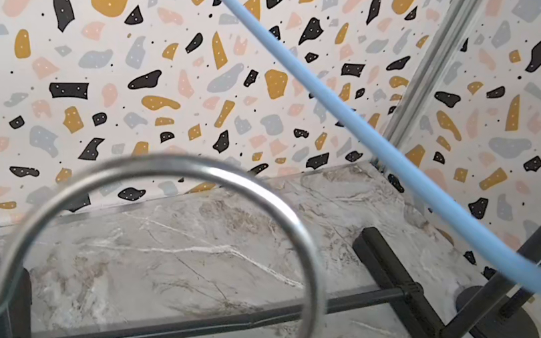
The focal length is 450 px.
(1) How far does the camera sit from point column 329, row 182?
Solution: Maybe 92.5 centimetres.
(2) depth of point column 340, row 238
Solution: That's 81.0 centimetres.
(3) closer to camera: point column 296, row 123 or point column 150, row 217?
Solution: That's point column 150, row 217.
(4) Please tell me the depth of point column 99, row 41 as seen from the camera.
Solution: Roughly 53.9 centimetres.
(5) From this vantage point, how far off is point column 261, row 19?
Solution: Around 66.6 centimetres.
